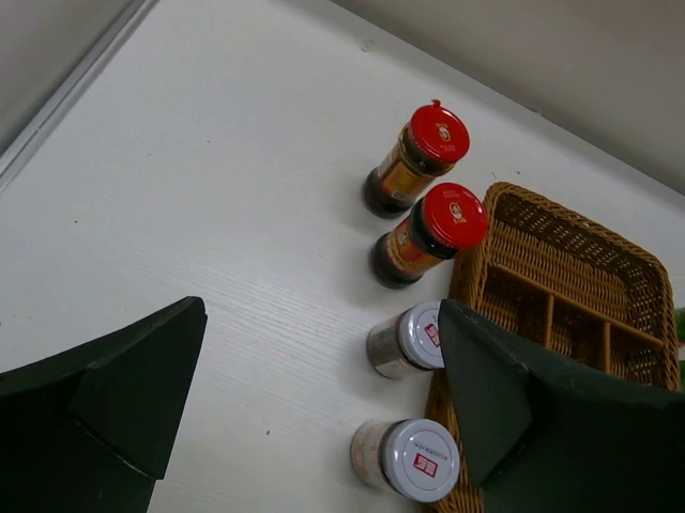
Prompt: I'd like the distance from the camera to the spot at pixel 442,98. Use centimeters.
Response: 62.8cm

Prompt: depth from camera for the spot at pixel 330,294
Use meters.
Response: 0.458m

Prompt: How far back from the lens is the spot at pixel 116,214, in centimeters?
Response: 41.6cm

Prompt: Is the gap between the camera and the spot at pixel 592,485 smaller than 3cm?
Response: nope

